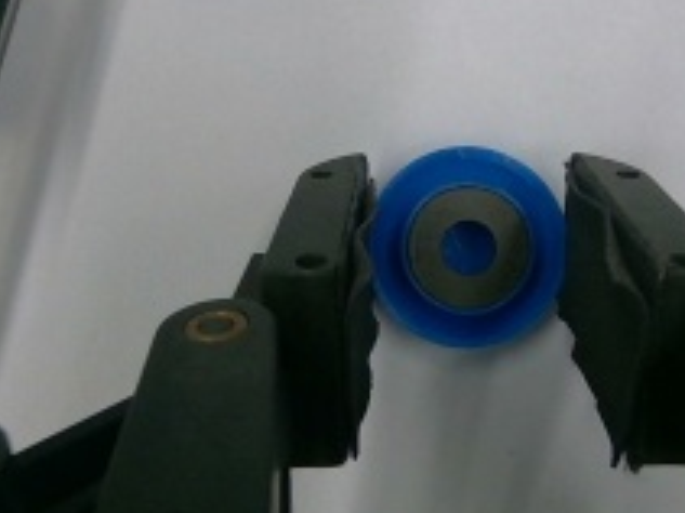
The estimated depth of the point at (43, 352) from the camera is 11.5 centimeters.
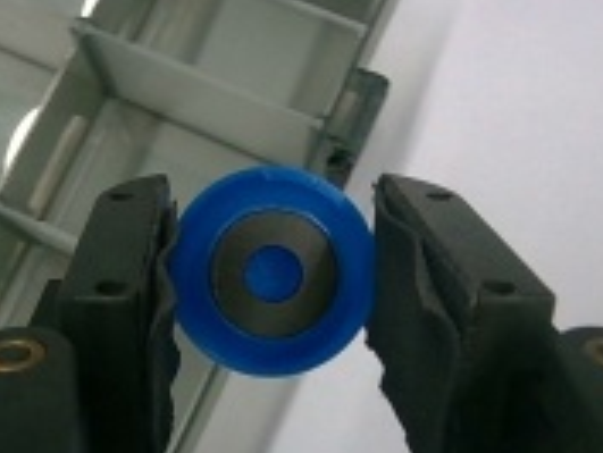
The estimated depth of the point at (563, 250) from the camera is 21.5 centimeters.
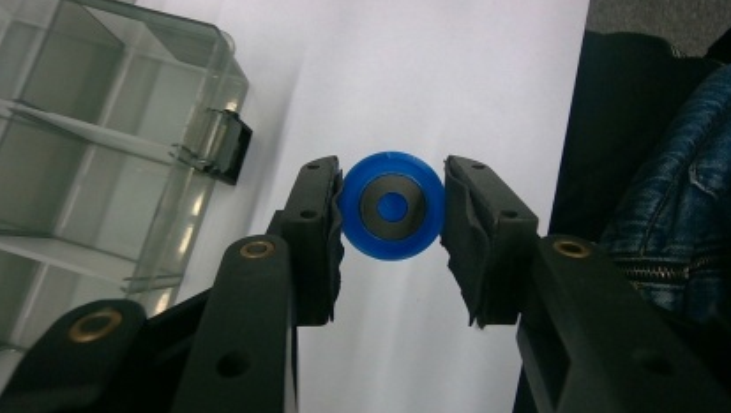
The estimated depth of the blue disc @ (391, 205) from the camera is 9.6 centimeters.
